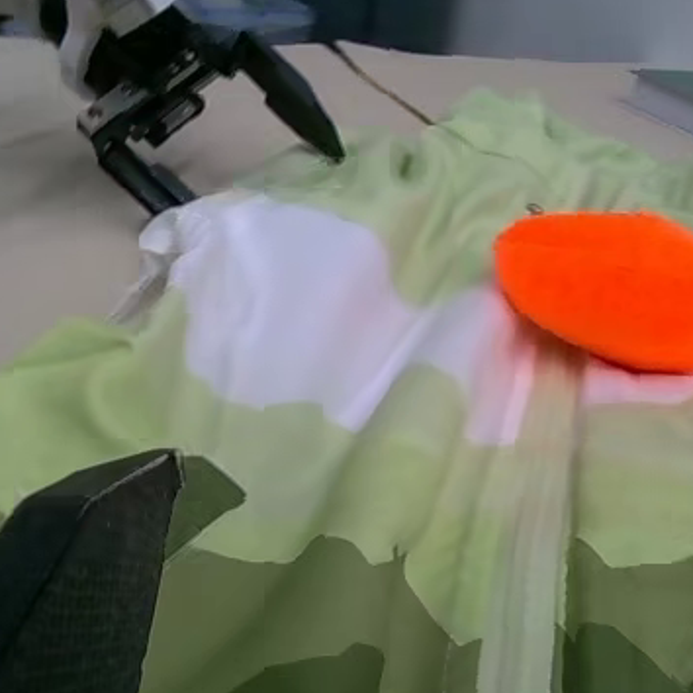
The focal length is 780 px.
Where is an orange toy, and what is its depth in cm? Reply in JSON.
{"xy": [631, 288], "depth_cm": 25.4}
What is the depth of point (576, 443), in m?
0.233
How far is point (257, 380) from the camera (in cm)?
23.9
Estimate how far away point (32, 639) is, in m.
0.061
